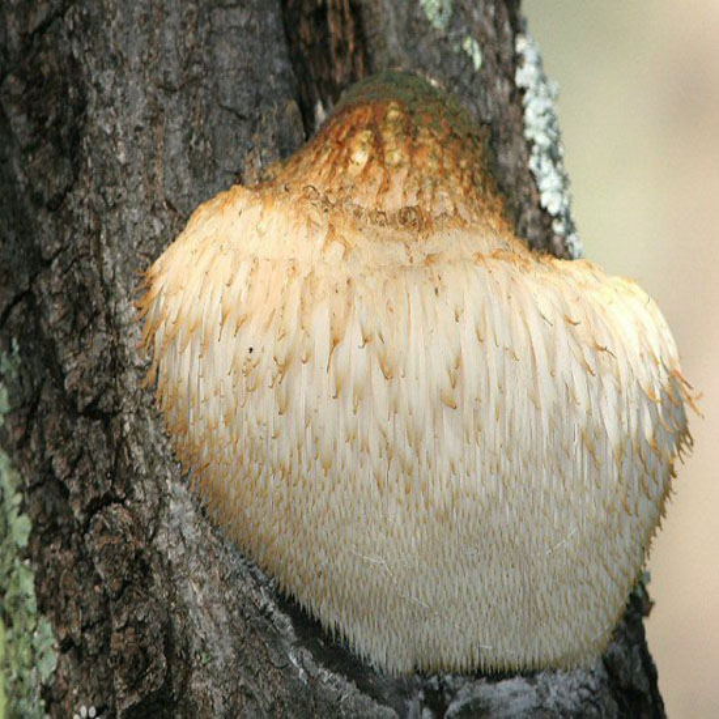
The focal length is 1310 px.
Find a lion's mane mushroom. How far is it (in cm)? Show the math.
Position in the image: (417, 398)
Edges: (266, 183), (595, 654)
Apparent size = sqrt((595 - 266)**2 + (654 - 183)**2) = 575 px
Physical size ~ 19.0 cm
Depth = focal length * physical size / apparent size = 1310 * 19.0 / 575 = 43.3 cm
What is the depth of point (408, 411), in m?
0.415
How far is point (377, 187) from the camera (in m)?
0.464
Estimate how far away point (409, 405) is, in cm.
41.5
